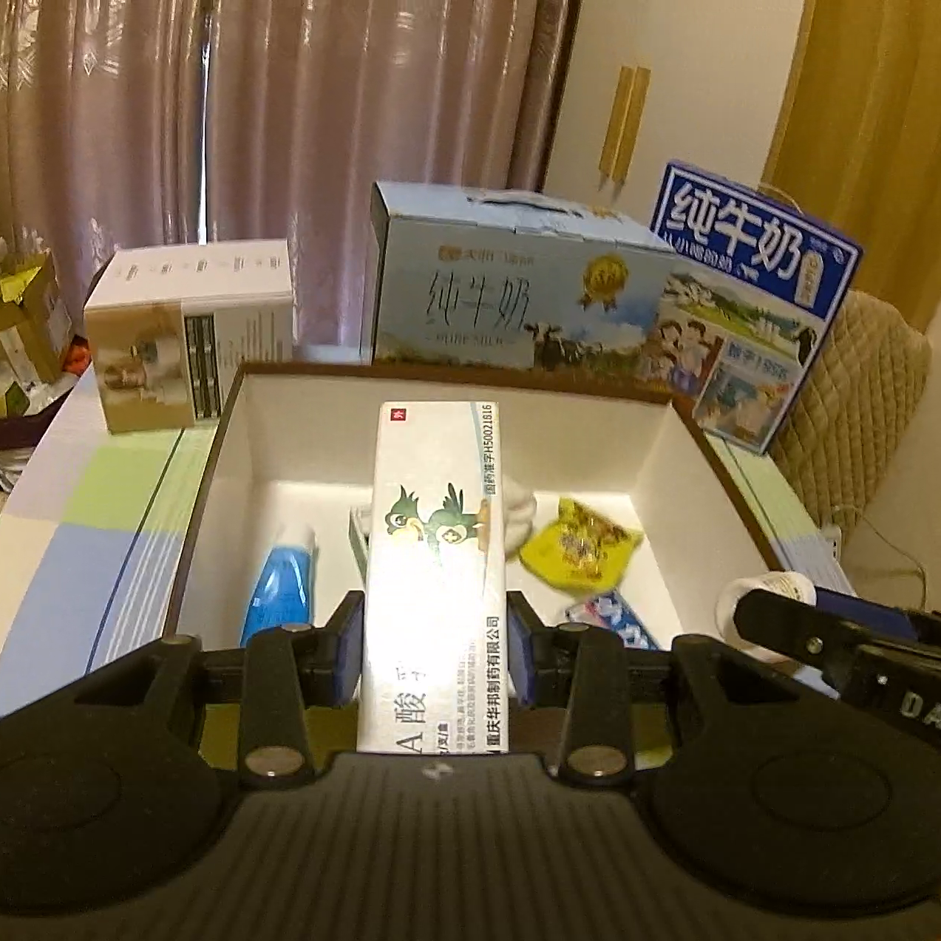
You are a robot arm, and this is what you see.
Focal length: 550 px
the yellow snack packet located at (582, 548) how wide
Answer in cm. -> 7.7 cm
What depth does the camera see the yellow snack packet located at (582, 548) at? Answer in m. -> 0.423 m
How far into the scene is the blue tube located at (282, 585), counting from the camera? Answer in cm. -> 34.9 cm
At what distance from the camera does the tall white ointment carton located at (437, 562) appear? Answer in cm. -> 14.8 cm
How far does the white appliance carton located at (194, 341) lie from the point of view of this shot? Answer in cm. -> 41.7 cm
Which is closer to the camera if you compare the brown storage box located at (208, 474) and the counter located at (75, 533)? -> the brown storage box
